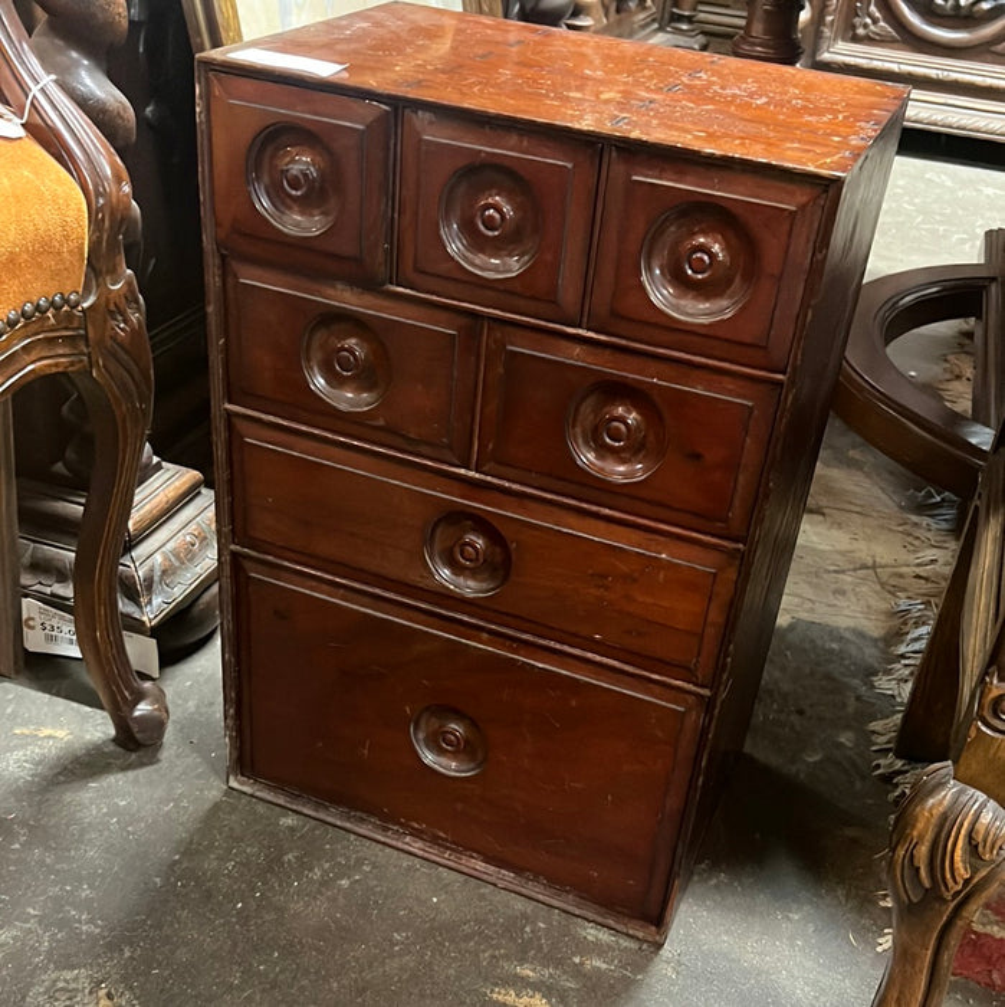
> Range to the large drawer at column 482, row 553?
1.45 meters
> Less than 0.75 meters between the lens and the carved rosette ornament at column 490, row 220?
No
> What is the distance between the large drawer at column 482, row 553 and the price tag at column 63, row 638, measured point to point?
0.54 meters
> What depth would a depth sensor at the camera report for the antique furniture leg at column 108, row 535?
1.60 meters
